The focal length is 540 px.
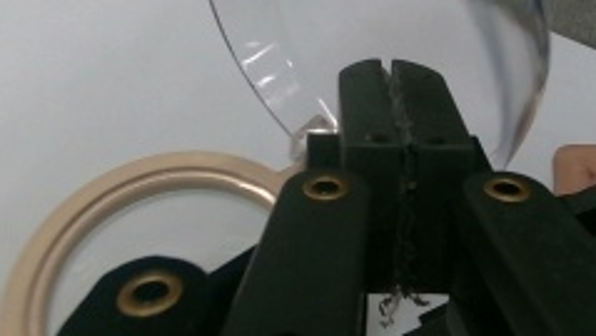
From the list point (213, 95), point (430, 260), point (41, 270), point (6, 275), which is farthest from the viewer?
point (213, 95)

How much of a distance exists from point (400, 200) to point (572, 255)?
0.029 m

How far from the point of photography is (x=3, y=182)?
0.252m

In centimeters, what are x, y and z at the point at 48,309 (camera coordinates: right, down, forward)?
(-5.7, 3.2, 13.4)

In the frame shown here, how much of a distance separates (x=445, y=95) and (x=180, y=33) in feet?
0.759

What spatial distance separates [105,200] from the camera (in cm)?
14.7

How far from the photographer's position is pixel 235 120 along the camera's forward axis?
277mm

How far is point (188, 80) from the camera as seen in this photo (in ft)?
0.944

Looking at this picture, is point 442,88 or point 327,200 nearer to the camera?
point 327,200

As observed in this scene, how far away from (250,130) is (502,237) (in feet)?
0.707

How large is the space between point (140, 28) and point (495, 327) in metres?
0.276

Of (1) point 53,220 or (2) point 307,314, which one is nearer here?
(2) point 307,314

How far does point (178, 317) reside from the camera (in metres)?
0.061

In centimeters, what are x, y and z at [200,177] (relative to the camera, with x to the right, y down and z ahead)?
(-2.6, 0.2, 15.3)

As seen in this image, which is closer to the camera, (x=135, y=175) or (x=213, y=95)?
(x=135, y=175)

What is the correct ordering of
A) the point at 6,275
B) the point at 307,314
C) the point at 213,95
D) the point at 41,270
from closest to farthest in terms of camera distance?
the point at 307,314
the point at 41,270
the point at 6,275
the point at 213,95

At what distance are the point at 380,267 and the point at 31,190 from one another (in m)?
0.208

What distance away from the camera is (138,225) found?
0.152m

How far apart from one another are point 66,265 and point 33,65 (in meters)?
0.183

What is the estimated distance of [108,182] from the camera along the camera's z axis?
14.8 cm

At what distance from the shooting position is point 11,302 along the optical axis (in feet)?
0.434

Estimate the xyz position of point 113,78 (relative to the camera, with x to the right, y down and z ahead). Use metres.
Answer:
(-0.094, -0.047, 0.286)

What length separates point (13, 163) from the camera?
258 millimetres
